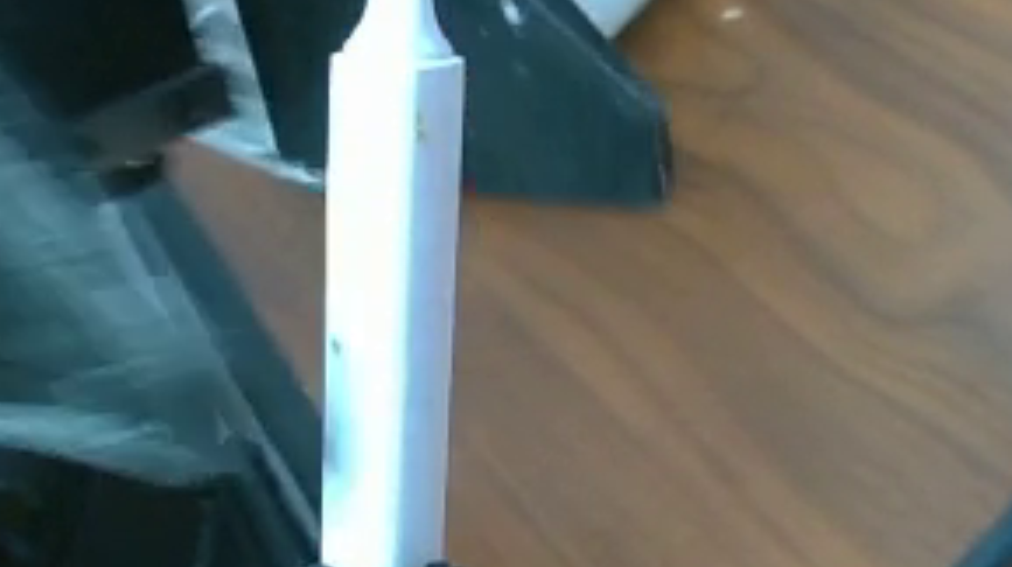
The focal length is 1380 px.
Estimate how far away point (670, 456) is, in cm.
38.4
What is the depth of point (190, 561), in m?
0.507
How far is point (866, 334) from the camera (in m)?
0.349
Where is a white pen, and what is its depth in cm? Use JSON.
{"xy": [400, 82], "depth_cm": 12.2}
